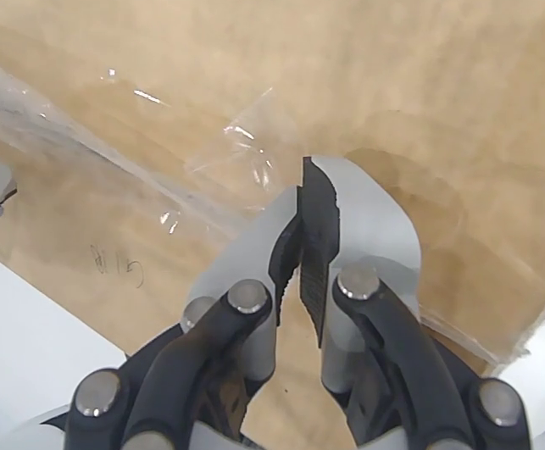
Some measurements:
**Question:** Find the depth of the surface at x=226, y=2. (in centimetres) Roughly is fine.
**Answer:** Roughly 12 centimeters.

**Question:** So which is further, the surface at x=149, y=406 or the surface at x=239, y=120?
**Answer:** The surface at x=239, y=120 sits farther back.

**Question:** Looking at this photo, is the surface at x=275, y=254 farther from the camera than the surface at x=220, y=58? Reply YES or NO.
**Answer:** NO

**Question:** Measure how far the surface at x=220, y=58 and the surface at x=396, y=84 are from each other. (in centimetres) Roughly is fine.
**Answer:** I'd say 6 centimeters.

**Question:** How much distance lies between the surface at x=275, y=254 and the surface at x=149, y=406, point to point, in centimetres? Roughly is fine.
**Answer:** I get 5 centimeters.

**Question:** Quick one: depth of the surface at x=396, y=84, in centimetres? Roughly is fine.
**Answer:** 10 centimeters, roughly.

